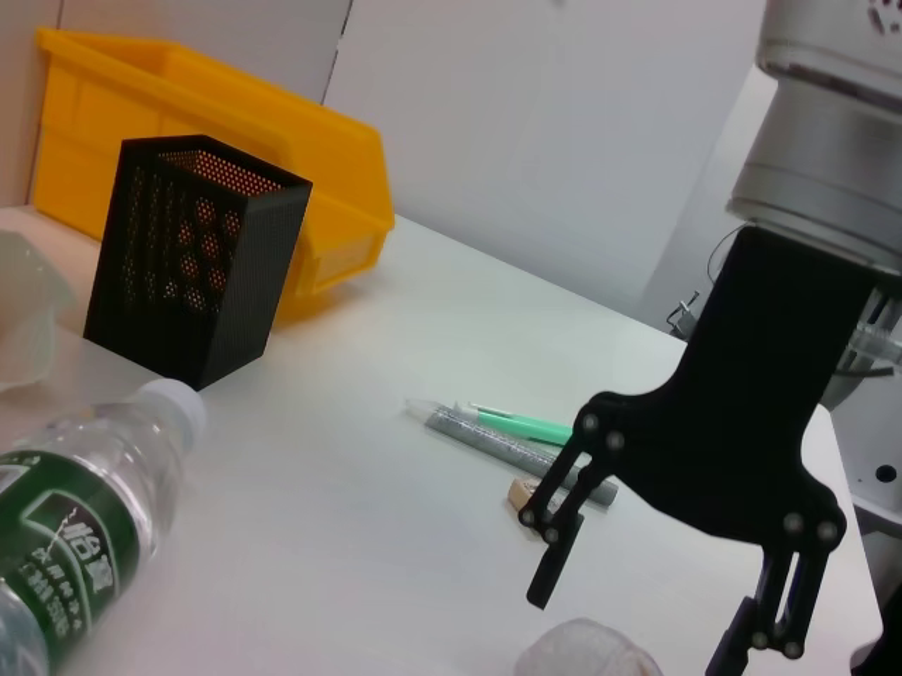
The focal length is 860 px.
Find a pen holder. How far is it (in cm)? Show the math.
Location: (192, 261)
Edges: (103, 234), (282, 287)
Apparent size = sqrt((282 - 103)**2 + (287 - 234)**2) = 187 px
True size ~ 9.6 cm
Depth = focal length * true size / apparent size = 860 * 9.6 / 187 = 44.1 cm
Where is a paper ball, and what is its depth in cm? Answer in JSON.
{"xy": [592, 649], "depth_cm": 33.5}
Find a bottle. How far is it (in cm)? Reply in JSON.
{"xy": [79, 530], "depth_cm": 24.5}
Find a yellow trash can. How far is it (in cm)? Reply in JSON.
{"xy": [313, 152], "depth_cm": 63.8}
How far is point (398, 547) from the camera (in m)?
0.39
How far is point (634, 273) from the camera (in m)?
0.90
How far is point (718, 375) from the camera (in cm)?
26.3
